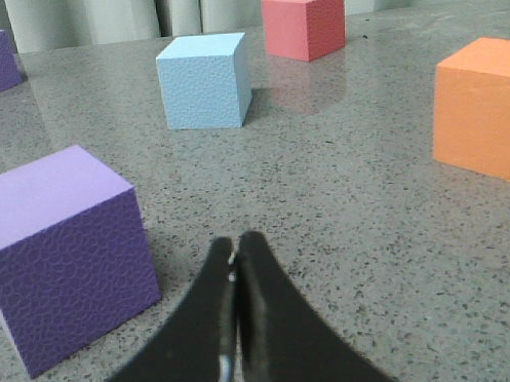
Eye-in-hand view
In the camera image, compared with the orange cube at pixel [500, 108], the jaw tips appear lower.
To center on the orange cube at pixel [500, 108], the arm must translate right.
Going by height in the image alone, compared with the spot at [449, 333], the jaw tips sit higher.
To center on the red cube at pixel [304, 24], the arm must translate right.
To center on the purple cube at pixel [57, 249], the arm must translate left.
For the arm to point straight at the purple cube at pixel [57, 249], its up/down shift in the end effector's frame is 3.7 cm down.
